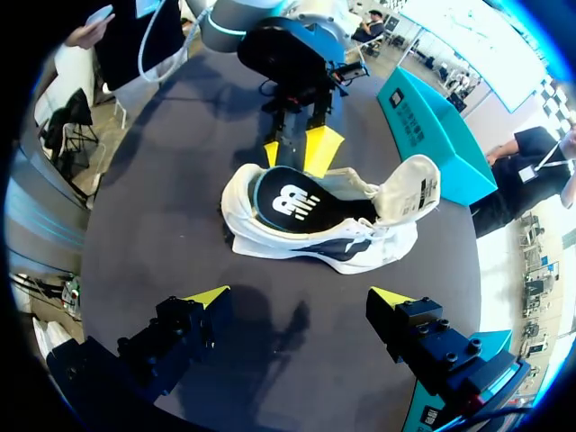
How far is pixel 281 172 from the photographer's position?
0.558 feet

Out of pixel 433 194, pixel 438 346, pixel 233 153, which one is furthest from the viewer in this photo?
pixel 233 153

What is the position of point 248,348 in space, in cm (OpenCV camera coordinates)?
(-6.8, 16.8, 20.1)

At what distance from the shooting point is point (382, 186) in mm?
197

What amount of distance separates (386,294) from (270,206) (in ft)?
0.41

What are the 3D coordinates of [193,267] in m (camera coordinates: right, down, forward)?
(-0.142, 0.062, 0.218)

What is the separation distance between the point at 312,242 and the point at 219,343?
18.3 centimetres

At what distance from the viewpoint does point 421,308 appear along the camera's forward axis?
0.06 m

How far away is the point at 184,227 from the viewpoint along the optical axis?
231 mm

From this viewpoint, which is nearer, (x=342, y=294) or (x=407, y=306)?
(x=407, y=306)

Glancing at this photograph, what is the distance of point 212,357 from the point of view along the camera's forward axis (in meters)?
0.18

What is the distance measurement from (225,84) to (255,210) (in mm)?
400

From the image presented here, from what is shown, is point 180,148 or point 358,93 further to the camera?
point 358,93

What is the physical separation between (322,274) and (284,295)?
0.06m

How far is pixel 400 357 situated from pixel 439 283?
369 mm

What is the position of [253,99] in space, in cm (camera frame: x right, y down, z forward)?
(-10.4, -26.9, 34.7)

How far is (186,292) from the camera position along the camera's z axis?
8.02 inches

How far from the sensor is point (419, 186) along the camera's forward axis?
15.8 centimetres

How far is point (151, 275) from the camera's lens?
19.5 centimetres

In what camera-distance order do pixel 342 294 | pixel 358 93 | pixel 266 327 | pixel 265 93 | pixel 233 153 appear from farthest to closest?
pixel 358 93 > pixel 265 93 > pixel 233 153 > pixel 342 294 > pixel 266 327

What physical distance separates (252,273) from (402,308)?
204mm

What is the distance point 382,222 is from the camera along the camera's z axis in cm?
18.9

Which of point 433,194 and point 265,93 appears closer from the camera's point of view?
point 433,194
